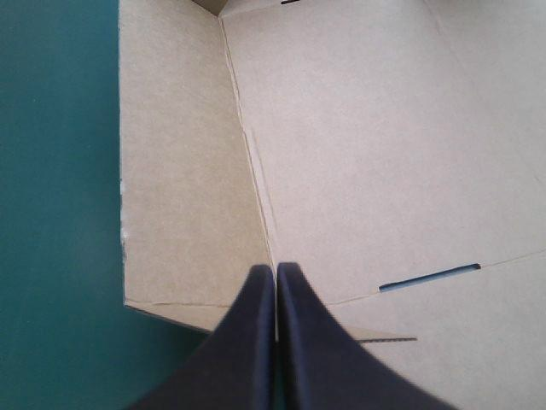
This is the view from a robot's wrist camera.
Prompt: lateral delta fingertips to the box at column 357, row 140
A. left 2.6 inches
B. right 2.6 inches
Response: B

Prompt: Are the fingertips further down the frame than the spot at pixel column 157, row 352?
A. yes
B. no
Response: B

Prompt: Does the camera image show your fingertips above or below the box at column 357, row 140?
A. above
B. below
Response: B

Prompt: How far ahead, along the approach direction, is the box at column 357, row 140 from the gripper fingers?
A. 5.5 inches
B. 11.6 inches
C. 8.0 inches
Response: C

